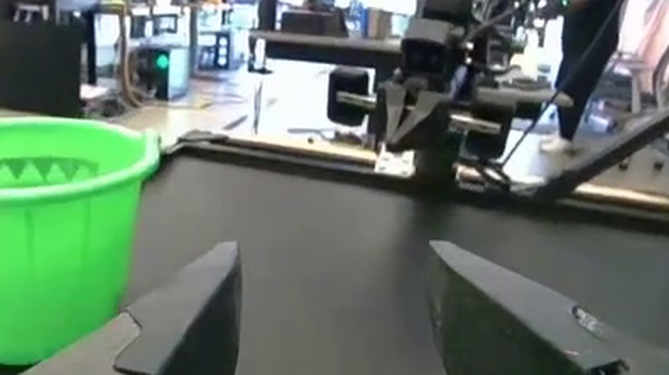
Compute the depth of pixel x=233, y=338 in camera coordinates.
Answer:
~9.4 cm
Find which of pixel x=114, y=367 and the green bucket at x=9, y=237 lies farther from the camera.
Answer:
The green bucket at x=9, y=237
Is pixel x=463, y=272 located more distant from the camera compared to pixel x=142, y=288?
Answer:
Nope
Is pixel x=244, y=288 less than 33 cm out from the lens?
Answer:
Nope
